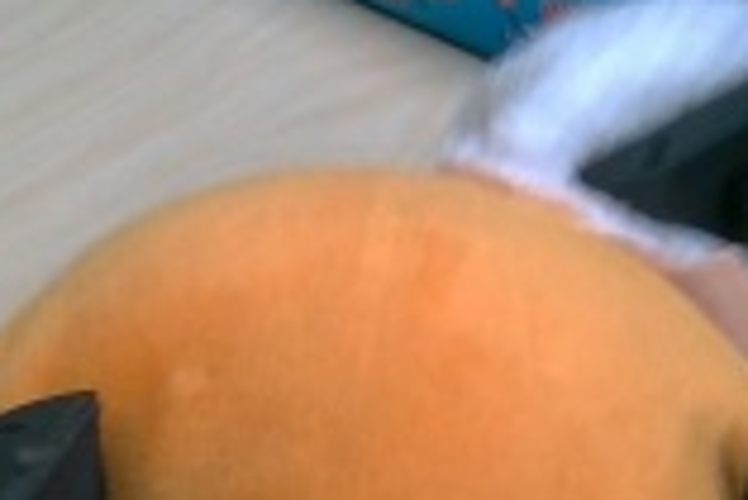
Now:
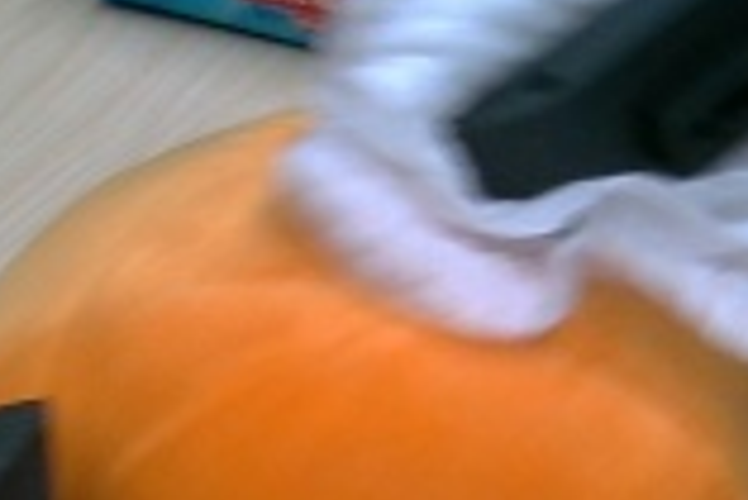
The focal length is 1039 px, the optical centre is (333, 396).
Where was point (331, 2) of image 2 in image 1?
out of view
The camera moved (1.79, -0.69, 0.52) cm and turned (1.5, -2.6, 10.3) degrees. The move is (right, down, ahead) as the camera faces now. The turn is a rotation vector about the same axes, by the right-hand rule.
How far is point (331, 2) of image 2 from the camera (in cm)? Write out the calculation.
Same point in image 1: out of view, so can't triangulate
Depth by eye ≈ 32.8 cm
